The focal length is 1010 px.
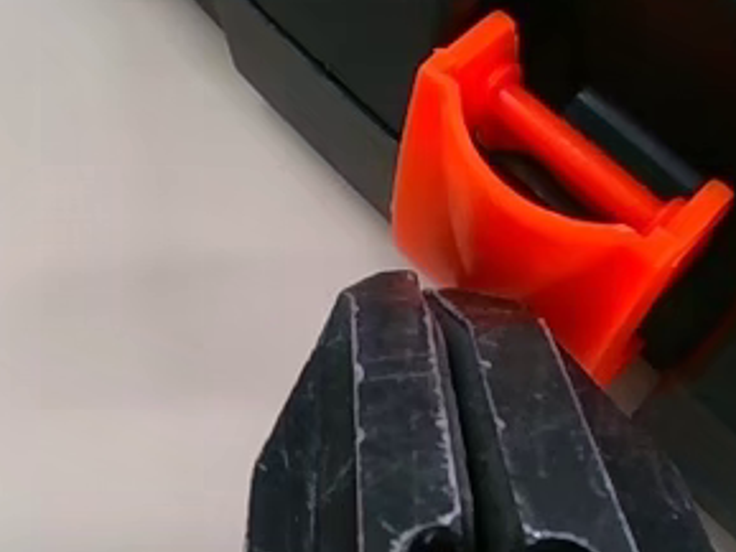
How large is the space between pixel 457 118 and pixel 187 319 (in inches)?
2.34

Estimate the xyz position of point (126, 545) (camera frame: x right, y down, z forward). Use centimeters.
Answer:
(-2.9, 3.3, 12.0)

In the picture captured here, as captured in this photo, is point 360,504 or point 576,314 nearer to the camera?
point 360,504

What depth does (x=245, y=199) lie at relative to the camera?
14.7cm

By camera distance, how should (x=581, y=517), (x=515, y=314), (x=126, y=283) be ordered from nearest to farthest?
(x=581, y=517), (x=515, y=314), (x=126, y=283)

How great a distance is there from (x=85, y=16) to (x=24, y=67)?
0.045 feet

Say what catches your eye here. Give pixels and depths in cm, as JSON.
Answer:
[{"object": "small orange latch", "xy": [559, 202], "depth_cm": 9.7}]

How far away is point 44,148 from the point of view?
151mm

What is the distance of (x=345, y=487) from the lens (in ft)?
0.211

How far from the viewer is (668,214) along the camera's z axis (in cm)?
9.2

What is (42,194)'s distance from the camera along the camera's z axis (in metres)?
0.147

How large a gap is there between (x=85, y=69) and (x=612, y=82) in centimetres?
9.4

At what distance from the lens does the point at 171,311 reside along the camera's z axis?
0.137 metres

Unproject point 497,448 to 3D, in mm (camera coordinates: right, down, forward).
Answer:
(9, 12, 67)

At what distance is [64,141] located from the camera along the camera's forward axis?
15.2 cm

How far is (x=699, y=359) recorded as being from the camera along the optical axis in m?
0.099

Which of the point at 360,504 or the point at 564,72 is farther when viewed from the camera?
the point at 564,72
